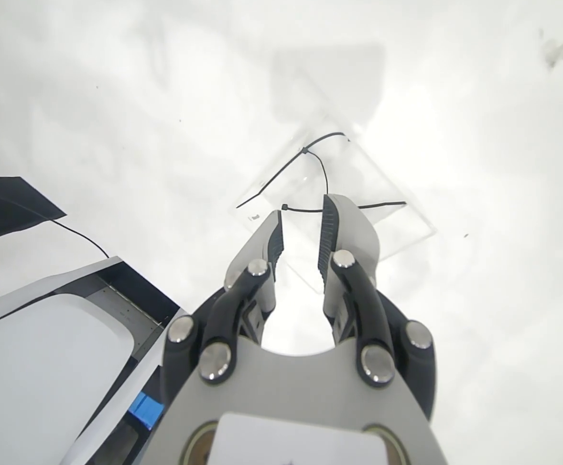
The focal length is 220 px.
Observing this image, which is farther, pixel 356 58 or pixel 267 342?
pixel 267 342

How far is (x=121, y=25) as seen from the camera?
0.474 feet

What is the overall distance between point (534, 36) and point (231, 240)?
243 millimetres

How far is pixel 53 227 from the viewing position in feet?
4.930

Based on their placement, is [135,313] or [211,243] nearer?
[211,243]

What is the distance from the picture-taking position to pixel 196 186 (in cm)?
19.9

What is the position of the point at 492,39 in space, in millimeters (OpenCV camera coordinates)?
(107, -98, 90)

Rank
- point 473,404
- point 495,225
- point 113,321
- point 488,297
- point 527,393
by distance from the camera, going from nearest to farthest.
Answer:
point 495,225 → point 488,297 → point 527,393 → point 473,404 → point 113,321

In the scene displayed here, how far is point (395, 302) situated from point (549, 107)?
0.554ft

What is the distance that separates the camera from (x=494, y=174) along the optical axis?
12.0cm

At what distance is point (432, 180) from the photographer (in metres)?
0.133

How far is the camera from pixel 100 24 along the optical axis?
5.86 inches

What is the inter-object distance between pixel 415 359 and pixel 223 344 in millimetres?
55

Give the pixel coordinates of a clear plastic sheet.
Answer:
(394, 223)

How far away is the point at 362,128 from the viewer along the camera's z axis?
5.13 inches

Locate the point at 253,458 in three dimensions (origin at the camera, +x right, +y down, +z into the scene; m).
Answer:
(-0.005, 0.045, 0.049)

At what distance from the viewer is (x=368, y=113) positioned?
12.4 cm

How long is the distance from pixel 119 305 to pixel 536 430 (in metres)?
0.796
